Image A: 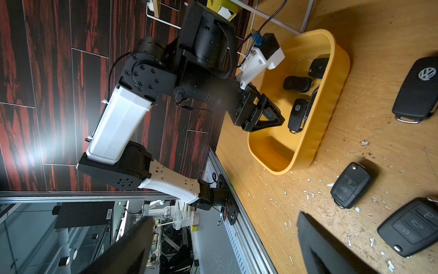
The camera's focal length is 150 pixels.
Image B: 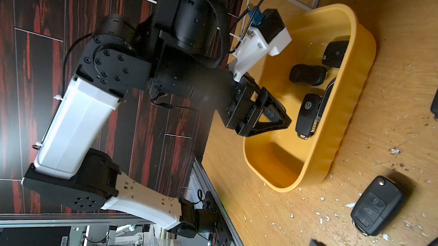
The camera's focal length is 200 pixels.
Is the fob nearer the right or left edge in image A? right
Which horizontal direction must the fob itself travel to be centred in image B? left
